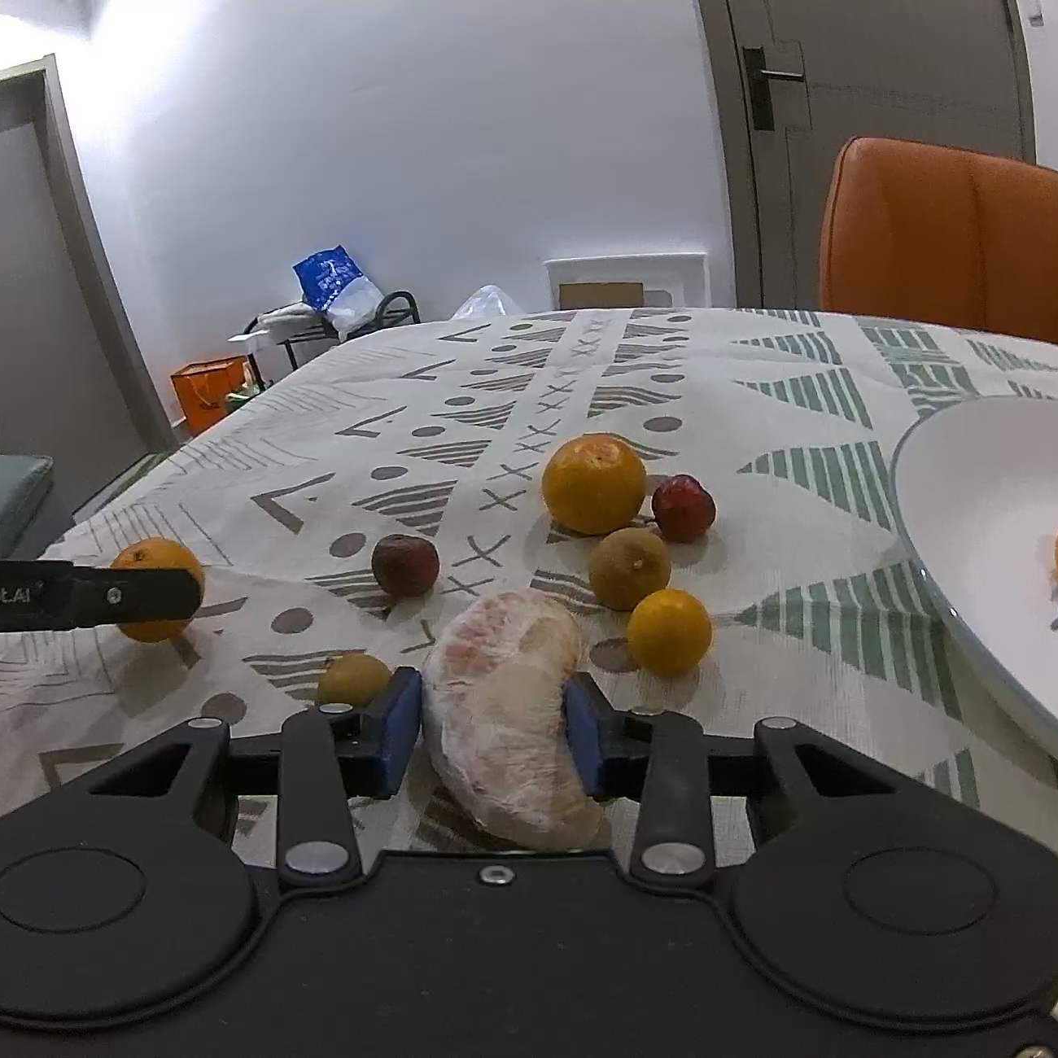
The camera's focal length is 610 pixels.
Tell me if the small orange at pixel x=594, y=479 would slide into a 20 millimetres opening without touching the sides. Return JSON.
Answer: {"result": false}
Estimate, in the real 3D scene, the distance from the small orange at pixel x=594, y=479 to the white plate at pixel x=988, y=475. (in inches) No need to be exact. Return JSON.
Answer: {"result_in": 7}
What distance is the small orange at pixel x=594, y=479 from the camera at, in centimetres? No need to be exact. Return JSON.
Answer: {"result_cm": 22}
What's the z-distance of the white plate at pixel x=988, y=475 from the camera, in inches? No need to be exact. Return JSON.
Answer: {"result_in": 7}
